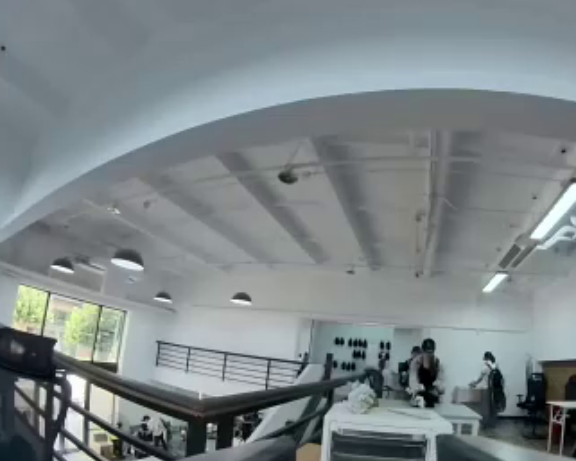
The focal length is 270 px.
(1) Need the farther of the toaster oven at <379, 452> and the spot at <519, 223> from the camera.
Solution: the spot at <519, 223>
(2) Do you think the spot at <218, 381> or the spot at <488, 110> is closer to the camera?
Solution: the spot at <488, 110>
(3) which is nearer, the spot at <124, 173> or the spot at <526, 298>
Solution: the spot at <124, 173>
(4) Give the depth of the spot at <180, 208> relative to the camera. Report lengths in m.
Solution: approx. 5.59 metres
